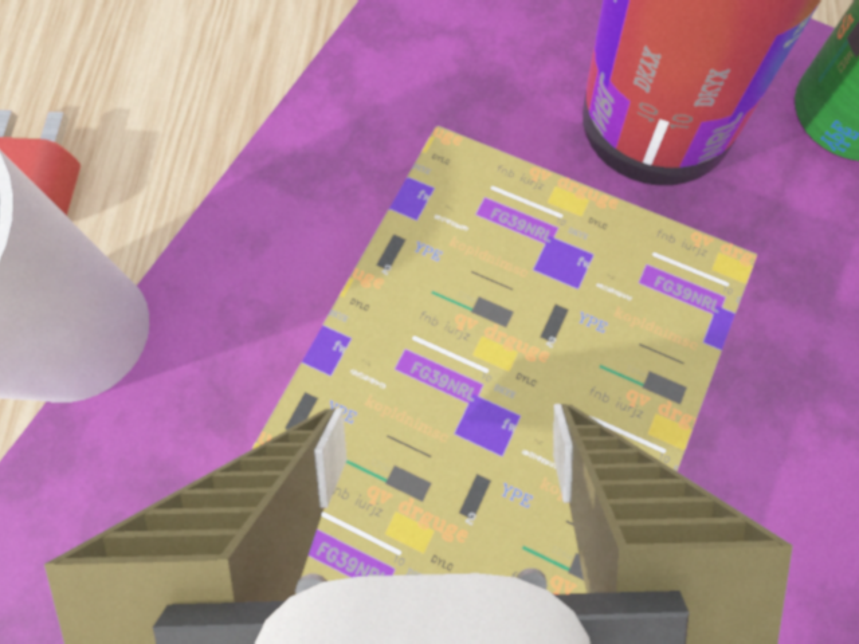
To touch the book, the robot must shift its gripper 12 mm to the right, 9 mm up and 36 mm forward.
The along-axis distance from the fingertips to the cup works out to 5 mm.
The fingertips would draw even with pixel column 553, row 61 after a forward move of 140 mm.
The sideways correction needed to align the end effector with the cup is 114 mm to the left.
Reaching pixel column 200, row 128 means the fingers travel 113 mm to the left, 84 mm up and 129 mm forward.
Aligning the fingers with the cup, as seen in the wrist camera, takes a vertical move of 42 mm up.
